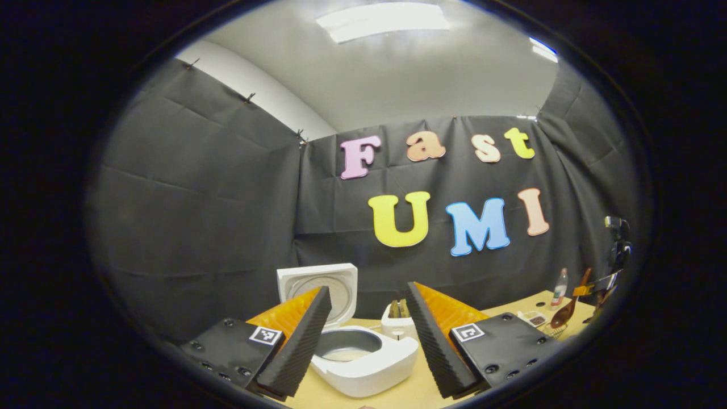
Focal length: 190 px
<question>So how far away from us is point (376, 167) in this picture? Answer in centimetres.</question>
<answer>I'd say 113.2 centimetres.</answer>
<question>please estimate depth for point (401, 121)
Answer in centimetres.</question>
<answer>Maybe 120.4 centimetres.</answer>
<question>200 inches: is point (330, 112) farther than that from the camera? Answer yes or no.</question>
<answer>no</answer>
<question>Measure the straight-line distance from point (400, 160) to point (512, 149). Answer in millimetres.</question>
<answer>~828 millimetres</answer>
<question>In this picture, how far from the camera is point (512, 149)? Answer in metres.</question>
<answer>Looks like 0.879 metres.</answer>
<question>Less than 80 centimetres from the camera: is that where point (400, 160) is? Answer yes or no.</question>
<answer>no</answer>
